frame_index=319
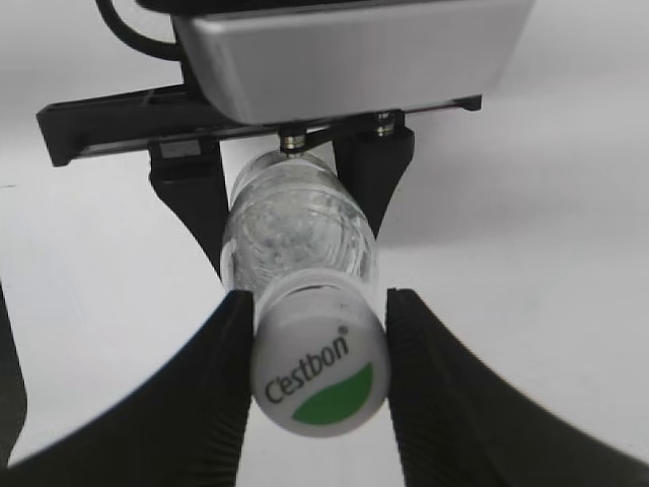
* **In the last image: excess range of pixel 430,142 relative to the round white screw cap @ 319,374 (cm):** 17.6
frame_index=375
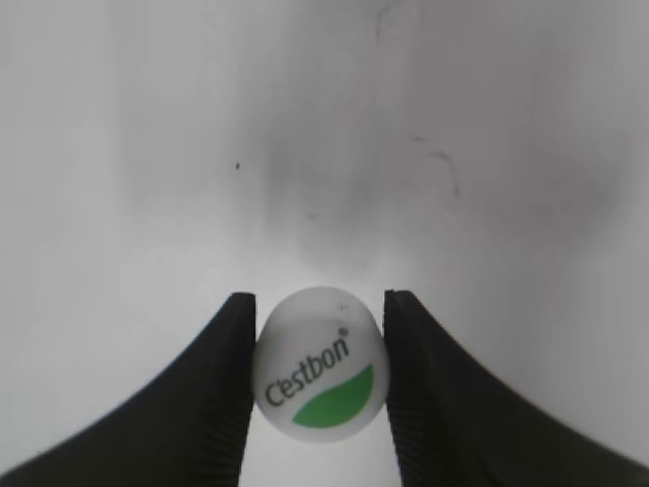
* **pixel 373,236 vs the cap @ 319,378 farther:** pixel 373,236
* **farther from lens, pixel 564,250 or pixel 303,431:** pixel 564,250
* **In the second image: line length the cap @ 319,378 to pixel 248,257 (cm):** 5.3
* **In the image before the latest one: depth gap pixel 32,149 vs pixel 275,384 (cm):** 17.0
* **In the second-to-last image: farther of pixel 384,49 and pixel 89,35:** pixel 89,35
